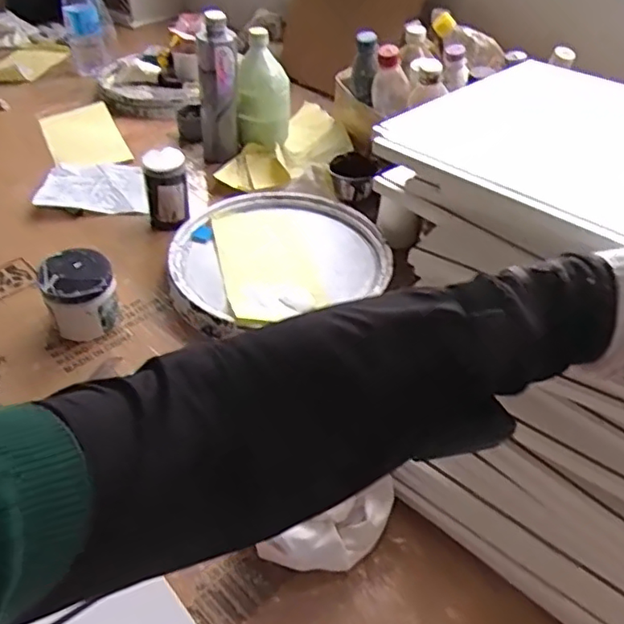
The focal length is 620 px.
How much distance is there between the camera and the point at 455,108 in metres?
0.652

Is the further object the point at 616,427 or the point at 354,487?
the point at 616,427

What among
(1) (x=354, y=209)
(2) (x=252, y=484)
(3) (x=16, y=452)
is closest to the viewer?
(3) (x=16, y=452)

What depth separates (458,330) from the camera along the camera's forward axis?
13.51 inches

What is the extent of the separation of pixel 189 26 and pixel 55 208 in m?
0.481

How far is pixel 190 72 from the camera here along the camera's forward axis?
1.063m

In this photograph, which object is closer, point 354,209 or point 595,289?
point 595,289

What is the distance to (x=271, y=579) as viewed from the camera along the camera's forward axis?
52.1 cm

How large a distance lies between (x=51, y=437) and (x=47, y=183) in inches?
28.02

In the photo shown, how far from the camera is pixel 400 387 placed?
1.106 ft

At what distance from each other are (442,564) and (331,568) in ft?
0.327

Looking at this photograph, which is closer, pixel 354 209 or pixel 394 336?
pixel 394 336

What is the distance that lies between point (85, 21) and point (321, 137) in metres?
0.446

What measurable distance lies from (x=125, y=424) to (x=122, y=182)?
0.701 meters

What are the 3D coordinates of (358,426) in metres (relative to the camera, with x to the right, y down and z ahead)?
(0.024, 0.060, 0.326)

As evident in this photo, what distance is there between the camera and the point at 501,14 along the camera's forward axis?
109.7 centimetres

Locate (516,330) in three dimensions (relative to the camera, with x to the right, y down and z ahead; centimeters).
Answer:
(11.8, 1.1, 35.5)

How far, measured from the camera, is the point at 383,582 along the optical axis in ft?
1.715

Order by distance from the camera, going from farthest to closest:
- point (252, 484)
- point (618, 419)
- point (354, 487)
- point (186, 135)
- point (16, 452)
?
point (186, 135) > point (618, 419) > point (354, 487) > point (252, 484) > point (16, 452)

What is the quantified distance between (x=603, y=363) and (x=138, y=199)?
0.678m

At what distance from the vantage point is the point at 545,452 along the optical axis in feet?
1.660

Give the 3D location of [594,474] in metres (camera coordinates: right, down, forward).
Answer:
(0.229, 0.132, 0.501)

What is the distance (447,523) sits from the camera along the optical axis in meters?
0.556
